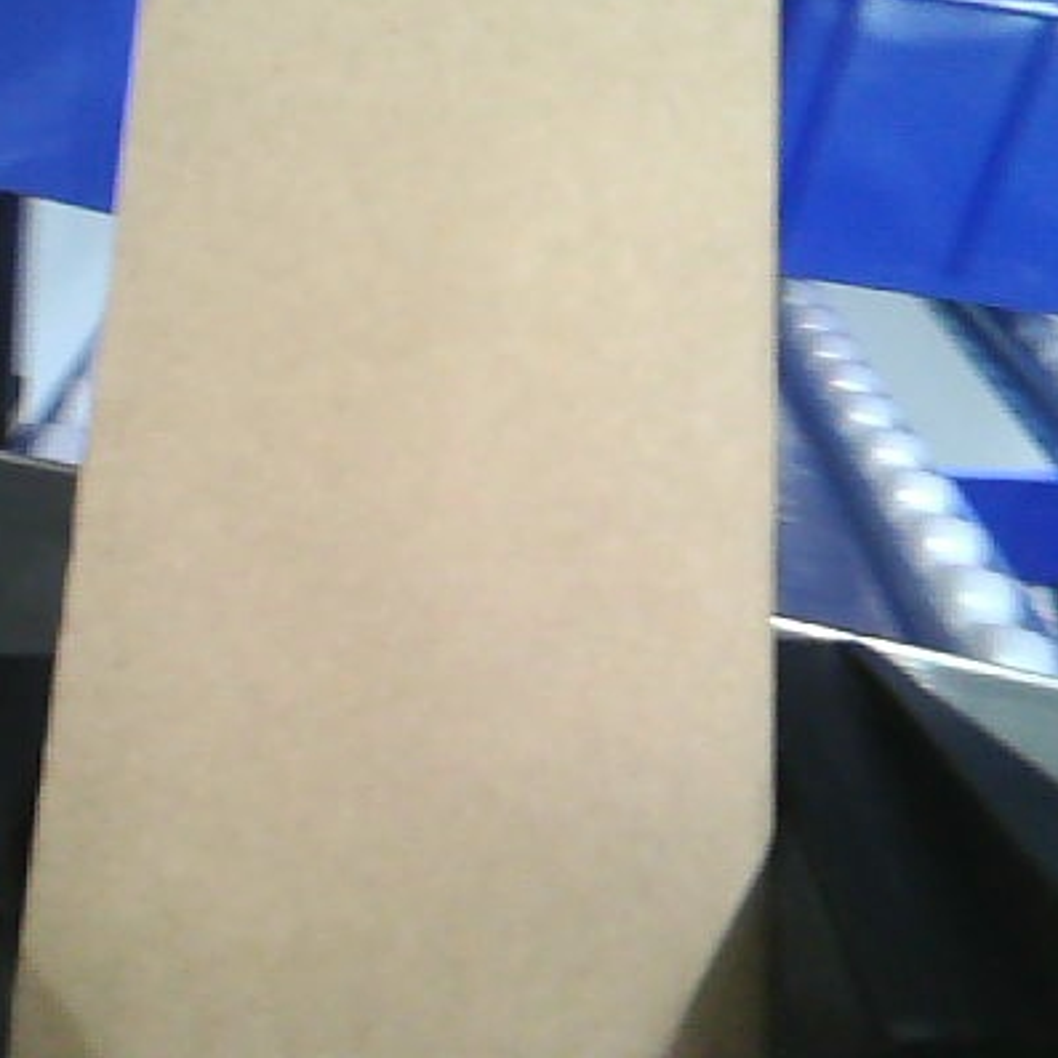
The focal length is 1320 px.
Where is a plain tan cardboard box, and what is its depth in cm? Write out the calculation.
Pixel: (414, 776)
Endpoints: (99, 416), (768, 421)
Span in pixels = √((768 − 99)² + (421 − 416)²) = 669 px
Physical span ≈ 4.6 cm
Distance from the camera = focal length × physical span ÷ span in pixels = 1320 × 4.6 ÷ 669 = 9.1 cm
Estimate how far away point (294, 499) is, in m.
0.089
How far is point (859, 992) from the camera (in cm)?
7.6
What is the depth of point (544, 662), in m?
0.088
